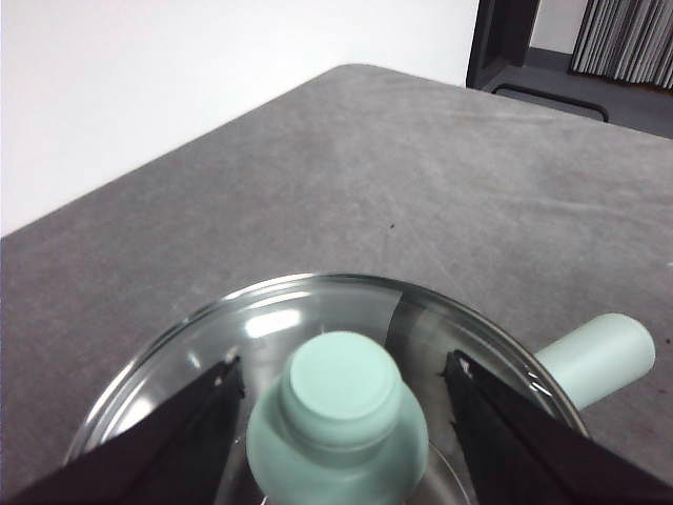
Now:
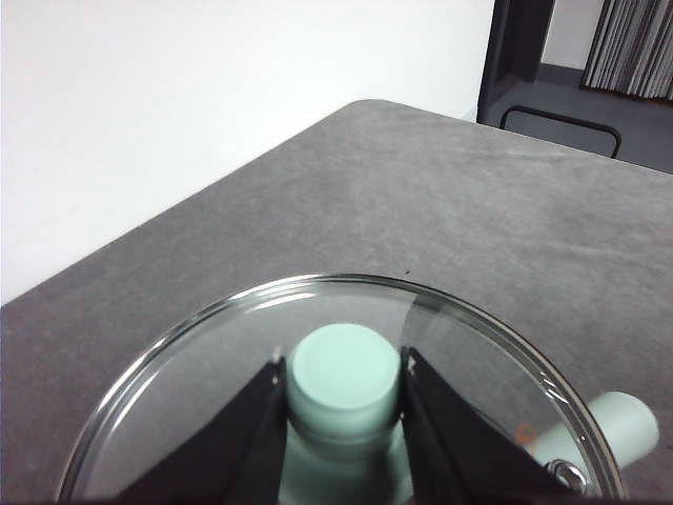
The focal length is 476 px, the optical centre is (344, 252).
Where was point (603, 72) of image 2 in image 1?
[590, 58]
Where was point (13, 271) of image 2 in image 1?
out of view
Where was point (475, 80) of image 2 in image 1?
[464, 54]
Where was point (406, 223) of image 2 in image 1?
[391, 180]
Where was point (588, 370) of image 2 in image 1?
[576, 318]
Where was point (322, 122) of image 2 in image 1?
[306, 84]
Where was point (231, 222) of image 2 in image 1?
[210, 178]
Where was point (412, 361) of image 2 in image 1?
on the gripper
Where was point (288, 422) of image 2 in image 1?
on the gripper
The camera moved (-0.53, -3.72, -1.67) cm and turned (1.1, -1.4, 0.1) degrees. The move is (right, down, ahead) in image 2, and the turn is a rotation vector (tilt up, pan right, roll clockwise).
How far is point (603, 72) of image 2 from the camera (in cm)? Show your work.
Match in image 1: (590, 58)
Lens distortion: small
Without the rotation = (590, 58) rotated by (-1.1, 1.4, -0.1) degrees = (603, 66)
Shift in y = 66 - 72 = -6 px, too small to triangulate
Depth ~ 279.8 cm
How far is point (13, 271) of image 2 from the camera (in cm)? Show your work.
Match in image 1: out of view, so can't triangulate
Depth ~ 44.4 cm
